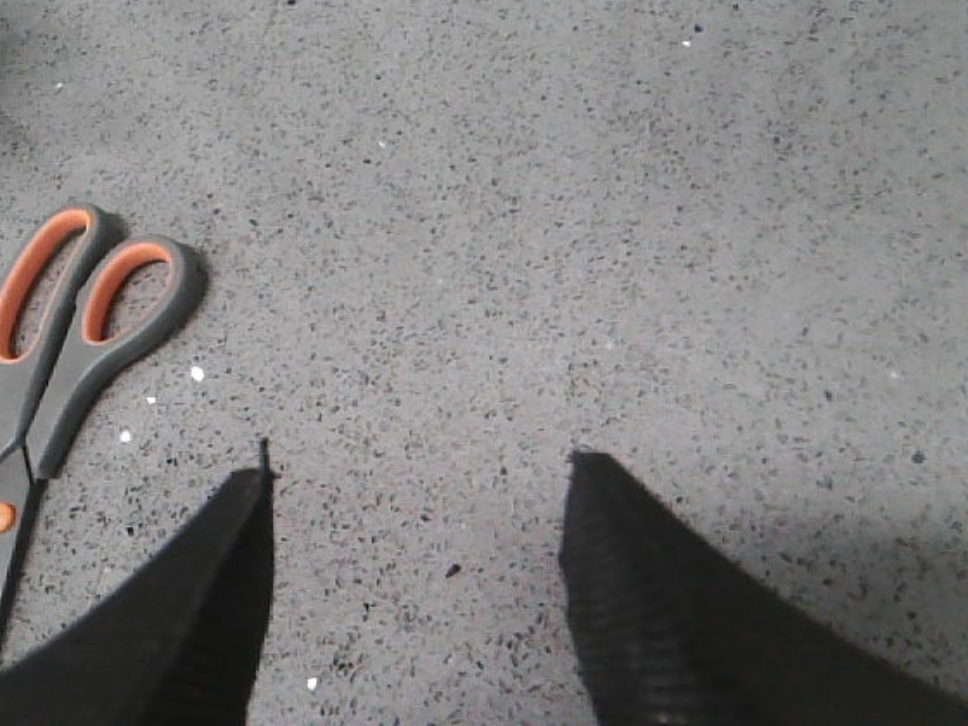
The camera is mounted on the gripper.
Operator: Would the hand remain short of the scissors near (47, 384) following a 80mm forward move along its axis? (Y/N)
Robot: Y
Operator: The scissors near (47, 384), relative to the gripper: left side or right side?
Robot: left
